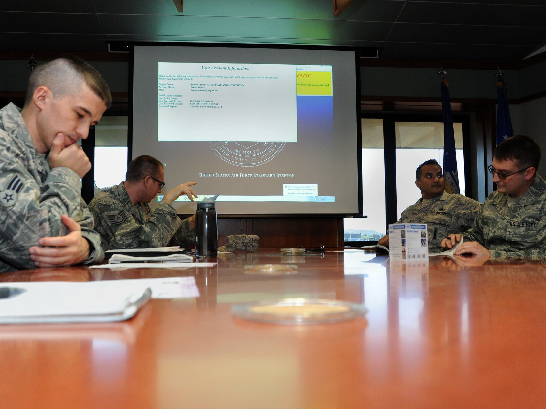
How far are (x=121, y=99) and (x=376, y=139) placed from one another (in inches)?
117

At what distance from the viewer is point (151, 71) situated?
361 centimetres

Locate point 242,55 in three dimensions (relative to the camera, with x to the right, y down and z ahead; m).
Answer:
(-0.25, -1.24, 3.74)

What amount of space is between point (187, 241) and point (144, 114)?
46.4 inches

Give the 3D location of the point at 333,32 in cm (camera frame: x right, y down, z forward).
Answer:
(53, -153, 402)

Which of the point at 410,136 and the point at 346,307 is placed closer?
the point at 346,307

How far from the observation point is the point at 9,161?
1.06 meters

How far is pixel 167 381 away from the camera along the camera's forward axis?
210mm

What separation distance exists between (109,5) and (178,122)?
41.1 inches

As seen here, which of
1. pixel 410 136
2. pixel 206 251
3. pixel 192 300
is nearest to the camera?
pixel 192 300

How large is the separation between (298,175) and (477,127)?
253cm

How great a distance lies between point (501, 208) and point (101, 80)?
2.12 meters

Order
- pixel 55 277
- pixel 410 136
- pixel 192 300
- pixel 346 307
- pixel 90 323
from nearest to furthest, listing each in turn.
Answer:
pixel 90 323, pixel 346 307, pixel 192 300, pixel 55 277, pixel 410 136

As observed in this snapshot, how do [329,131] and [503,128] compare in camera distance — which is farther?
[503,128]

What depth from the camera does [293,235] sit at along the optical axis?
3.70 meters

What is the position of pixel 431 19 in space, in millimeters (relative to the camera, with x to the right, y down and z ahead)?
(1354, -1579, 3899)

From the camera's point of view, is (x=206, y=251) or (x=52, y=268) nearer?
(x=52, y=268)

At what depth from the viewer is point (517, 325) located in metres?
0.35

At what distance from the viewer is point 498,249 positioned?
7.68 ft

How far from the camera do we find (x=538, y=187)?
2.38 m

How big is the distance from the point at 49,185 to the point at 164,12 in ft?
9.31

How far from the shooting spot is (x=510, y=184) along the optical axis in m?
2.40

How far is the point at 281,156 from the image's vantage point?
3.69m
